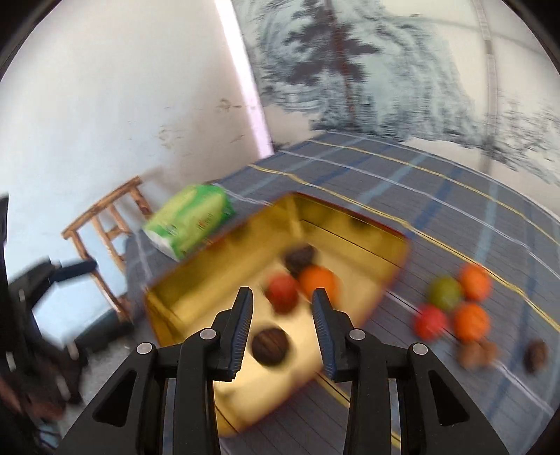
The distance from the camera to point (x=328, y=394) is 13.9 cm.
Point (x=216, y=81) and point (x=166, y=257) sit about 94.1 cm from each other.
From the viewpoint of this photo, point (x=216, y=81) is 81.0 cm away.
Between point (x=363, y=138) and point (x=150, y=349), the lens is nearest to point (x=150, y=349).
